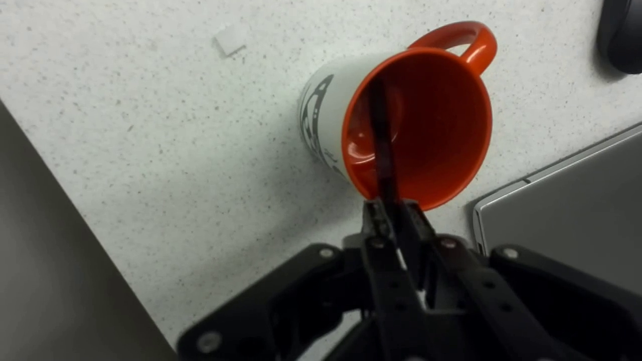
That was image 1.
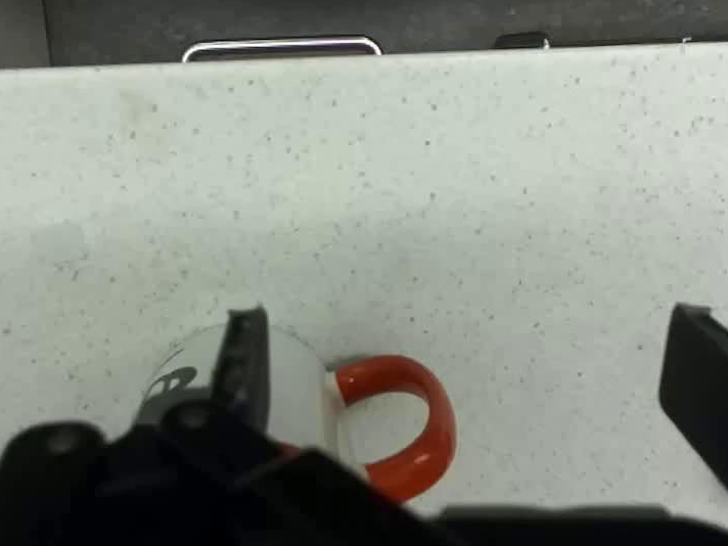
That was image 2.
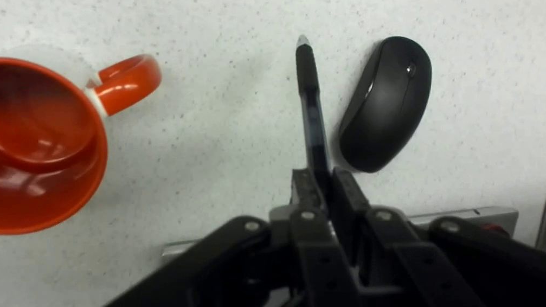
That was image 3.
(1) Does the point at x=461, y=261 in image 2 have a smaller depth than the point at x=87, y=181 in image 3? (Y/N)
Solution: N
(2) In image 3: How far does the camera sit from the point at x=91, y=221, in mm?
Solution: 289
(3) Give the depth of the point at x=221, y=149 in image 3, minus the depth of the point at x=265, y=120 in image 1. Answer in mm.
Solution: 56
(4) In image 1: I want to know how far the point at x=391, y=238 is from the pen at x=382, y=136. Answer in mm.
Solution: 79
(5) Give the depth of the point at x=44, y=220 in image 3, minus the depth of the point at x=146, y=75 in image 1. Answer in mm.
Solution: -44
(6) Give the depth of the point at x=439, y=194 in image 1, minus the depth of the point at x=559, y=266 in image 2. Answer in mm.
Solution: -119
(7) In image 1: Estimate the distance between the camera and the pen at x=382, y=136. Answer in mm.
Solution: 198
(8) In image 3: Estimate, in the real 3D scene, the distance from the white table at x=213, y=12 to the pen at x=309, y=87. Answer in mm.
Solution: 121
